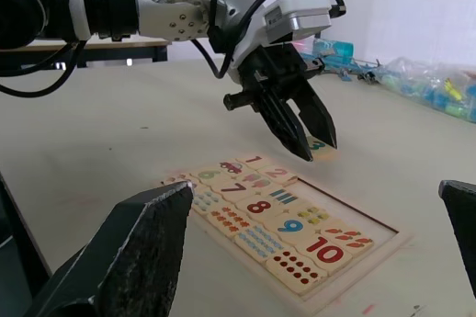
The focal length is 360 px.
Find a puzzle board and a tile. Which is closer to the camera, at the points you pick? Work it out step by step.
Puzzle board: at (297, 236), depth ≈ 27.3 cm
Tile: at (295, 269), depth ≈ 24.1 cm
Comparison: 24.1 < 27.3
Closer to the camera: tile
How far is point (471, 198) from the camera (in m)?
0.08
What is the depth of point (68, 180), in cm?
32.5
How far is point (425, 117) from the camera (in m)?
0.60
